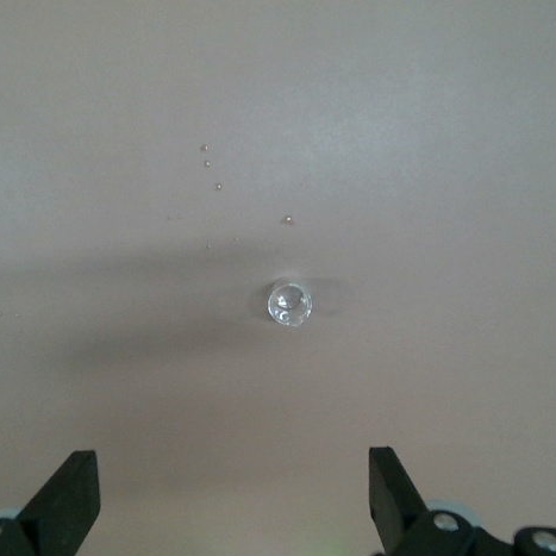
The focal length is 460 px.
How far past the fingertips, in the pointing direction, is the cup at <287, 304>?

436 mm

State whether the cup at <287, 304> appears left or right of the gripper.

right

